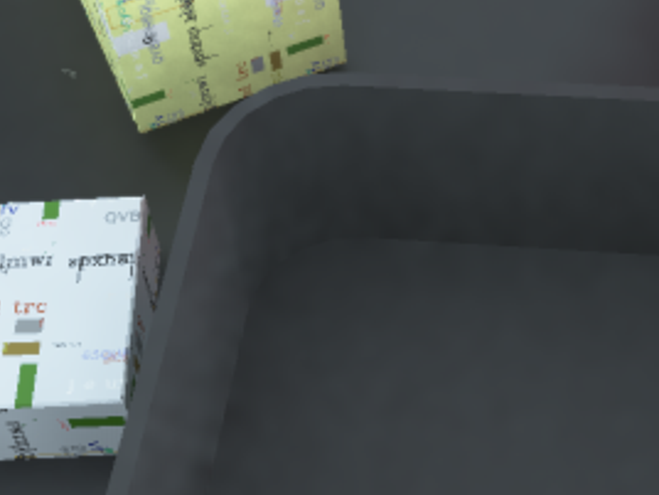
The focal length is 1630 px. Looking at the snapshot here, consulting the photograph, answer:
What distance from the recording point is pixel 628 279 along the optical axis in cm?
47.6

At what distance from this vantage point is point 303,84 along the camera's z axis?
0.445m

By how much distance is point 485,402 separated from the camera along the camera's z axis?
1.493 ft

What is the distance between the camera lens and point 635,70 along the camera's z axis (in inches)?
20.93

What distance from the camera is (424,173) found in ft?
1.534

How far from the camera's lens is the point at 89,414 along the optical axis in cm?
44.3

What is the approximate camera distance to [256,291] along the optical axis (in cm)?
48.7
